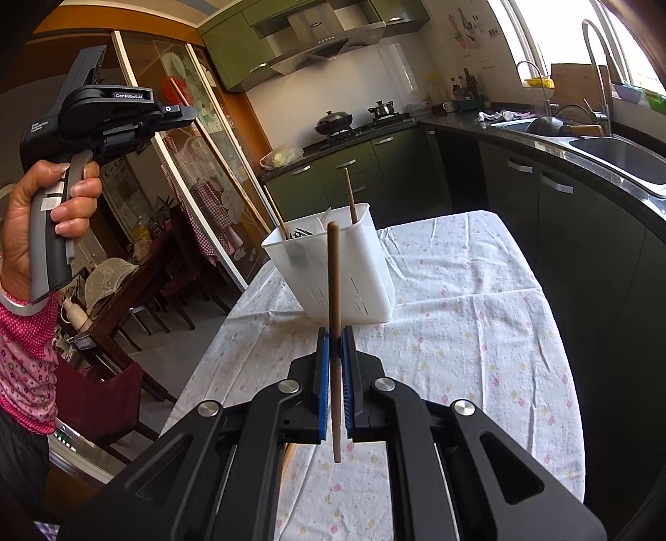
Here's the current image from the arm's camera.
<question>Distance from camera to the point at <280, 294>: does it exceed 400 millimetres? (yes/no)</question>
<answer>yes</answer>
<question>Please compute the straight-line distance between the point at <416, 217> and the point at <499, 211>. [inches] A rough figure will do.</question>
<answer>45 inches</answer>
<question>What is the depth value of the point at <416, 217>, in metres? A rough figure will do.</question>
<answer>1.99 metres</answer>
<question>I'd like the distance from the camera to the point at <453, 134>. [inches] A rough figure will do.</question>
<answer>41 inches</answer>
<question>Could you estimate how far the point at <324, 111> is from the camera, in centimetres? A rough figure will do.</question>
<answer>199 centimetres</answer>
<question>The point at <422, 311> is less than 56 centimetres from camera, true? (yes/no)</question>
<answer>yes</answer>
